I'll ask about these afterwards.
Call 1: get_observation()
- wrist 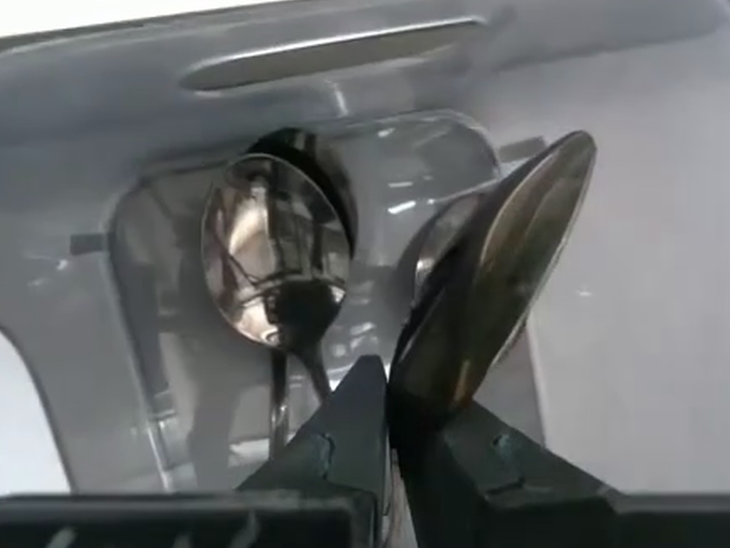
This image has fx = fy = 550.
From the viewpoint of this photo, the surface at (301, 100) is 5.8 inches away.
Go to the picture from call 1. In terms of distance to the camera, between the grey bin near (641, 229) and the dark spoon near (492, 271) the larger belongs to the grey bin.
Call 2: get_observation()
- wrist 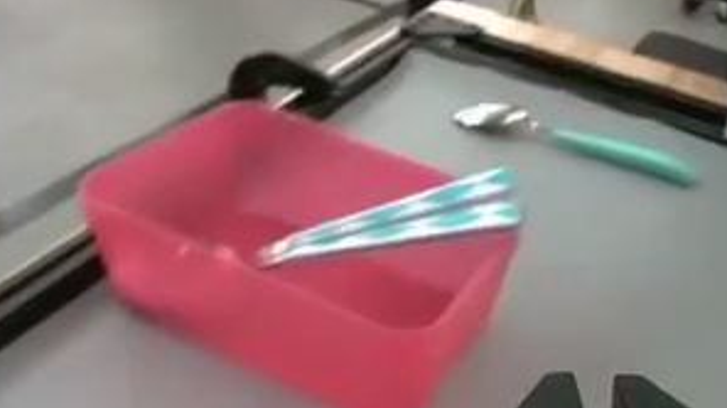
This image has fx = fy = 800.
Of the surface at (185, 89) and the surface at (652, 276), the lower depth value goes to the surface at (652, 276).
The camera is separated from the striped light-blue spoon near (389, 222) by 16.0 inches.
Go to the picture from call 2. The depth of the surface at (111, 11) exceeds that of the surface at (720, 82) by 91.3 inches.
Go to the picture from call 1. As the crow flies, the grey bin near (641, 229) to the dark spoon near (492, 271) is 5.2 inches.
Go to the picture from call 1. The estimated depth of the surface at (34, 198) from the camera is 5.3 inches.
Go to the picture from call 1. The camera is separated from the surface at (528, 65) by 6.7 inches.
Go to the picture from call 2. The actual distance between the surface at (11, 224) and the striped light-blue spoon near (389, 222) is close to 69.3 inches.
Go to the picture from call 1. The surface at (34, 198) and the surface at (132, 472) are 3.2 inches apart.
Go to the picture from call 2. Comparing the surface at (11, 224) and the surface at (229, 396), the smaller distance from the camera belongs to the surface at (229, 396).
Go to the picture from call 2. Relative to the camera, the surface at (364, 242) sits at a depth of 15.8 inches.
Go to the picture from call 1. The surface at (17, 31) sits 5.3 inches from the camera.
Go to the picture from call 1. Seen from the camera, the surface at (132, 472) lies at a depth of 6.0 inches.
